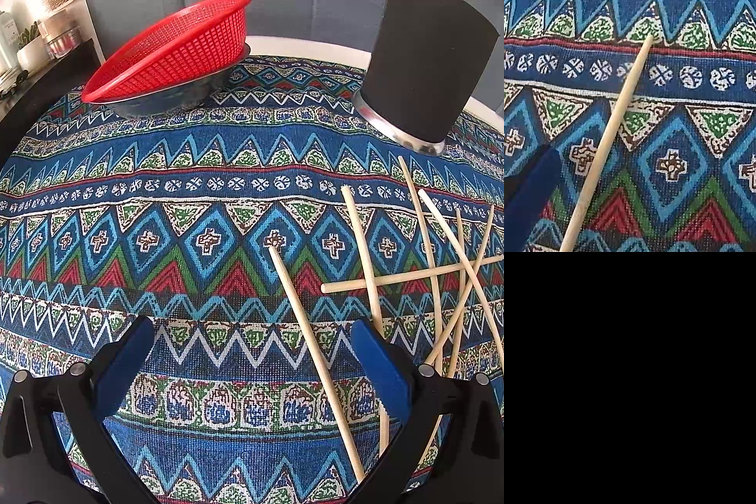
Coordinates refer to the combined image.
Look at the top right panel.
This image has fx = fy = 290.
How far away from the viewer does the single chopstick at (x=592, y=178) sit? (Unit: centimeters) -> 12.0
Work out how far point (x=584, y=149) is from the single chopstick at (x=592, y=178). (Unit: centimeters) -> 1.4
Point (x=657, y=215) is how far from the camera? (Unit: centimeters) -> 11.2
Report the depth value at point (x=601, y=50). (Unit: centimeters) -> 14.1
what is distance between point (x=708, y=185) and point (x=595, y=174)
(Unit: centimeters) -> 4.6
